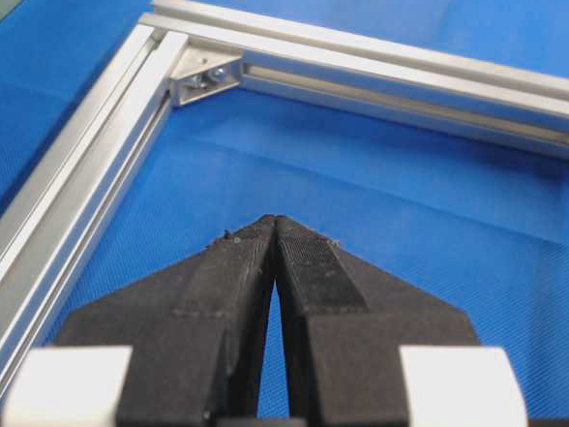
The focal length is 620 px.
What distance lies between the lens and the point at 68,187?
242 millimetres

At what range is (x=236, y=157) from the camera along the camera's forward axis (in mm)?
296

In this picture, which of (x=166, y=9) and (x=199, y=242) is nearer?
(x=199, y=242)

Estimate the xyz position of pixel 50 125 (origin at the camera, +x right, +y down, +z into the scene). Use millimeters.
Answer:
(-115, -43, 298)

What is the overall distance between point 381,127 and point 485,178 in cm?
5.7

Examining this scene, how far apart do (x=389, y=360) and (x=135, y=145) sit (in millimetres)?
230

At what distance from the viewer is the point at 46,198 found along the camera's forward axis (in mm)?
235

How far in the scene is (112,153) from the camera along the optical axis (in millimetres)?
255

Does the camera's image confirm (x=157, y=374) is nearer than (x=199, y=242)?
Yes

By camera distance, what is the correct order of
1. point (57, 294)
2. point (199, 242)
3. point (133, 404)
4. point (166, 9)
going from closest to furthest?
point (133, 404) < point (57, 294) < point (199, 242) < point (166, 9)

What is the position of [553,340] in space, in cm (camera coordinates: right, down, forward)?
(10.9, 5.2, 25.4)

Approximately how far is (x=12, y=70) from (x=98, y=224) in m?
0.12

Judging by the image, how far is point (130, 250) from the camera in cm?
25.9

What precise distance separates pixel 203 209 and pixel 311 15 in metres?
0.16

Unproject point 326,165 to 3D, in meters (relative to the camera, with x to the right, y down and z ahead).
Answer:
(0.020, -0.023, 0.298)

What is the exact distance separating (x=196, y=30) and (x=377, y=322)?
9.96 inches

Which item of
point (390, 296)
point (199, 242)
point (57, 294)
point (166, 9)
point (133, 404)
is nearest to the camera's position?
point (133, 404)

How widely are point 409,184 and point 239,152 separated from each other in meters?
0.08

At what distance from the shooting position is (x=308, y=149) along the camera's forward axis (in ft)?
0.99

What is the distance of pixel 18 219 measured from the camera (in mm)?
228

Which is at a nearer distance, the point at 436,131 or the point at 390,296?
the point at 390,296

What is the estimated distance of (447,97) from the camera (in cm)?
29.6

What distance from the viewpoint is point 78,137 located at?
0.26 metres
